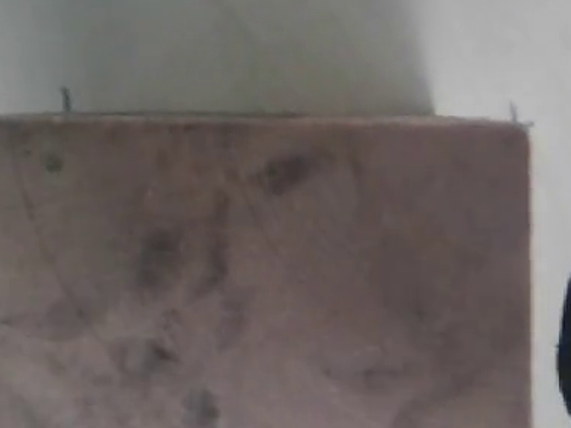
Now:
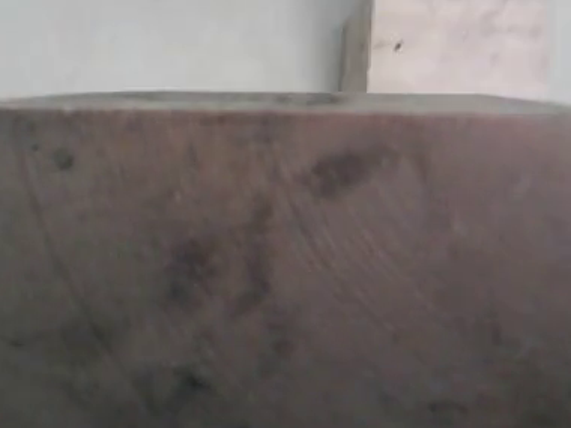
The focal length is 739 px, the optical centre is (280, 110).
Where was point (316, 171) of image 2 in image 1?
moved
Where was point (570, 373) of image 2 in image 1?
moved
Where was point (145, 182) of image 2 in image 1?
moved
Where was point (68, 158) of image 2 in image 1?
moved
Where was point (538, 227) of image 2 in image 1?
moved
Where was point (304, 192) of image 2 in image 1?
moved
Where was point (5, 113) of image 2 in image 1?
moved
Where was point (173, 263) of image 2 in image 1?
moved
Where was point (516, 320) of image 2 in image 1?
moved
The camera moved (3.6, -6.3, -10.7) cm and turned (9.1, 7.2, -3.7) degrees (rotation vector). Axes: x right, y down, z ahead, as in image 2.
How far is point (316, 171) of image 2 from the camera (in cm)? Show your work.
Match in image 1: it moved, so can't triangulate
Depth by eye ≈ 6.7 cm
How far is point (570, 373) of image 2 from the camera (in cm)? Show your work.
Match in image 1: it moved, so can't triangulate
Depth by eye ≈ 6.9 cm
